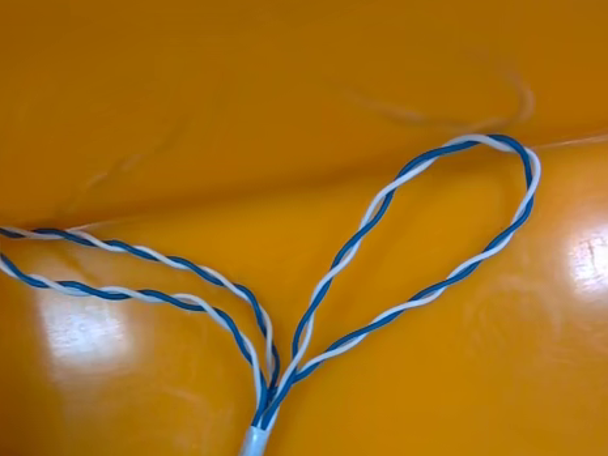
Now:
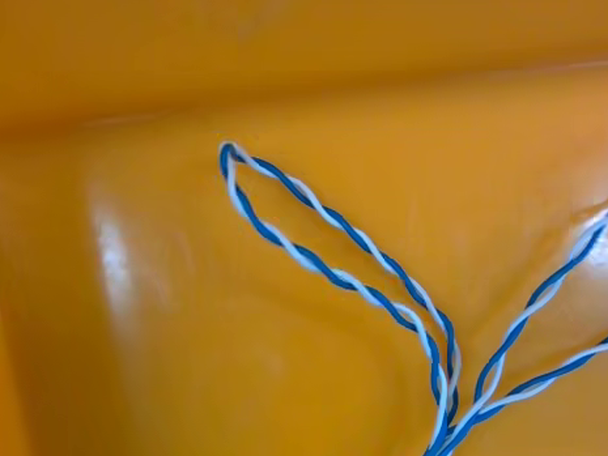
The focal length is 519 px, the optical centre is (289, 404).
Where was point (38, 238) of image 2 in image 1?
out of view
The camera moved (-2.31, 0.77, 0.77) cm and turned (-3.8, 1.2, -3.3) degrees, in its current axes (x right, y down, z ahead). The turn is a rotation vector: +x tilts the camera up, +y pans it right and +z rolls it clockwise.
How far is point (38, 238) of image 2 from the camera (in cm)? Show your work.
Same point in image 1: out of view, so can't triangulate
Depth ~ 10.2 cm
